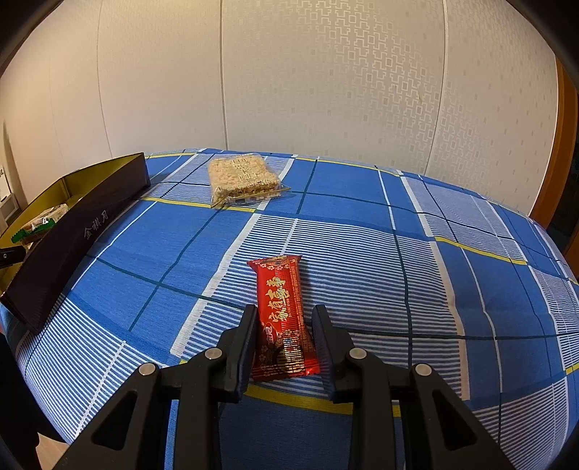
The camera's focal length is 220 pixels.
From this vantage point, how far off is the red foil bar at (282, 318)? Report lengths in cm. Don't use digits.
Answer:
Twelve centimetres
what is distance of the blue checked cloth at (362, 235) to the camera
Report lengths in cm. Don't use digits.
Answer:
Nineteen centimetres
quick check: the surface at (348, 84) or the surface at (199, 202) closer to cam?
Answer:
The surface at (199, 202)
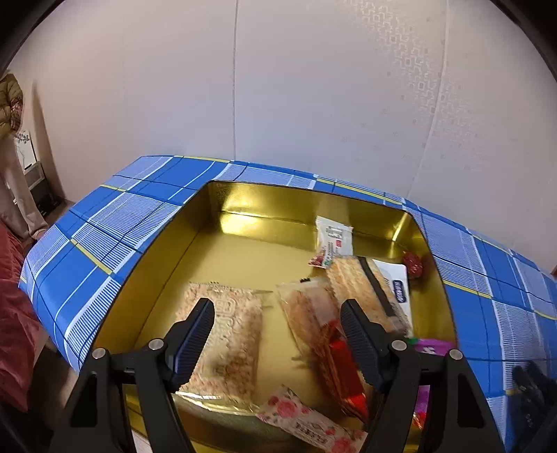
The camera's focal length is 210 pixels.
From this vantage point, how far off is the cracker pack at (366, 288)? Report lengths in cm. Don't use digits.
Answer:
Seventeen centimetres
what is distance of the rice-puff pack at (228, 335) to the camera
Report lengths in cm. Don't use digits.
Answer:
Sixteen centimetres
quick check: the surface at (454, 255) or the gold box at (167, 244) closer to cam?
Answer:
The gold box at (167, 244)
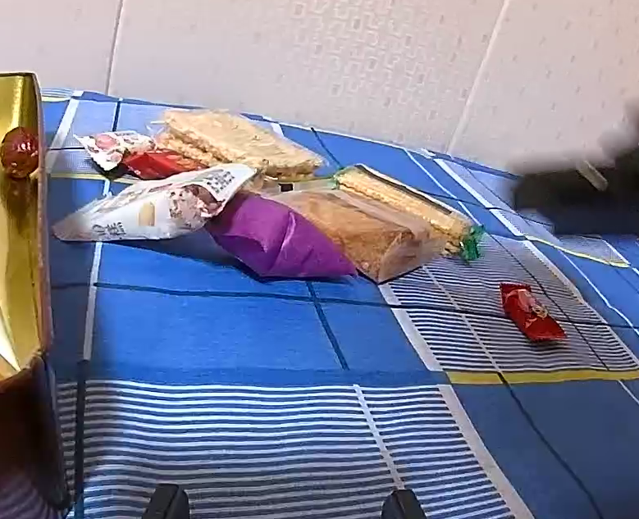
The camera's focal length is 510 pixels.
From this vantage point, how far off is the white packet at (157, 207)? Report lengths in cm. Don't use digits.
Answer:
Twenty centimetres
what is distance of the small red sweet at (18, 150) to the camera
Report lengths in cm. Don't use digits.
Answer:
Twenty-two centimetres
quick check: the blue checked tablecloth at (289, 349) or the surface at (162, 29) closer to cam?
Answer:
The blue checked tablecloth at (289, 349)
